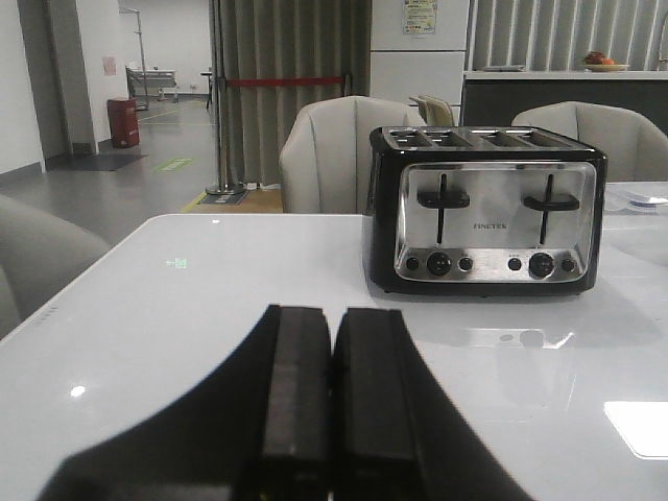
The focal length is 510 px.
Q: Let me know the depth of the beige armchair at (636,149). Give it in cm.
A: Roughly 136.2 centimeters.
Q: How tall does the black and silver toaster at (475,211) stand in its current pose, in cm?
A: Its top is 17.6 centimeters up.
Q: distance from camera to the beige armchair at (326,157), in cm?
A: That's 156.2 centimeters.
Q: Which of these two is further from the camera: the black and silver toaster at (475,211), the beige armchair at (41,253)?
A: The beige armchair, by depth.
